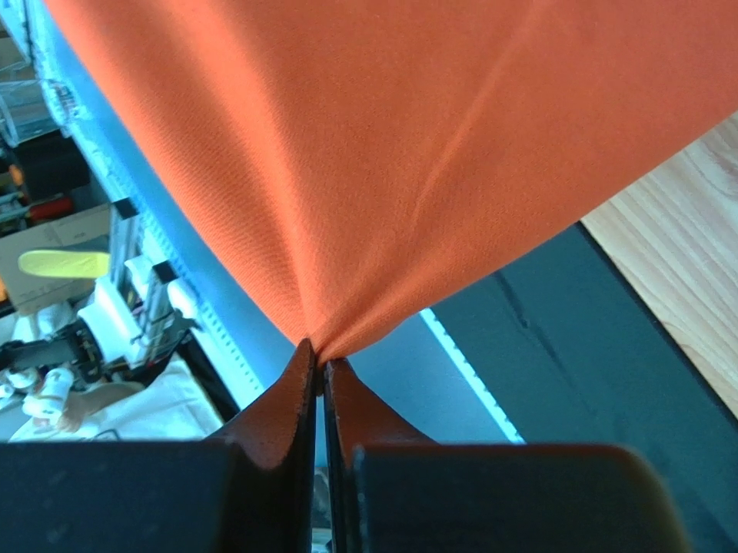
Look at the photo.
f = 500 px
**Question:** Roughly how far is the point at (60, 104) from the point at (483, 316) in the actual scene in mm? A rough figure will do. Digits only.
**Answer:** 756

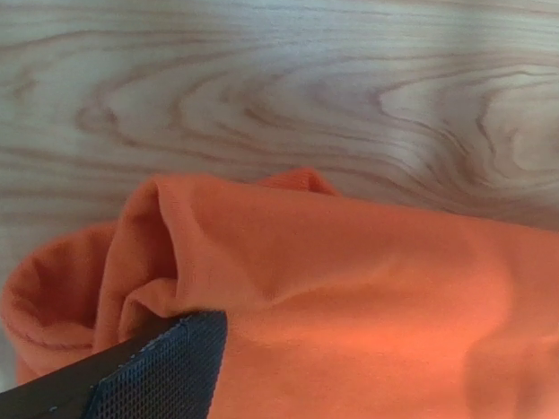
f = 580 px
**Question:** Roughly how far is the point at (274, 122) from the point at (263, 321) in the actual scene in mm? A rough figure will do. Digits only.
**Answer:** 53

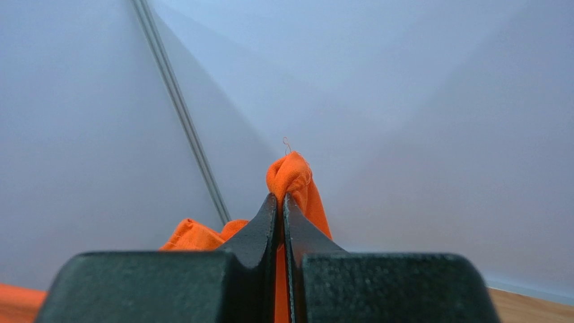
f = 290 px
**Question:** Roughly how far is the point at (431, 226) from the point at (442, 205) in the actual scene in mm? A rough figure will do. Digits only.
**Answer:** 81

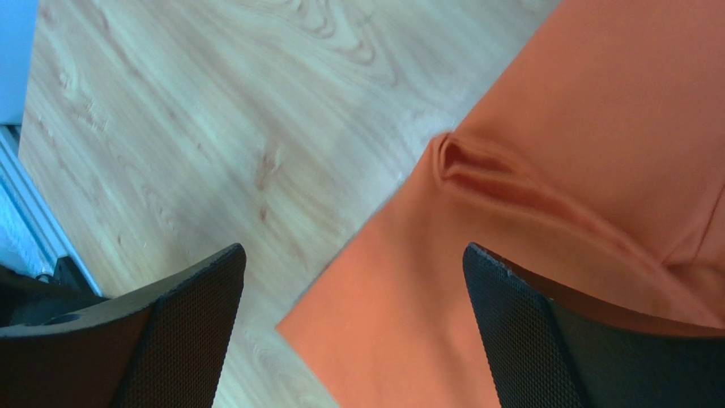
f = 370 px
**Question:** Roughly how far is the point at (62, 267) from the point at (478, 209) in the actual scene in mm? A rough figure will do. Digits only.
**Answer:** 474

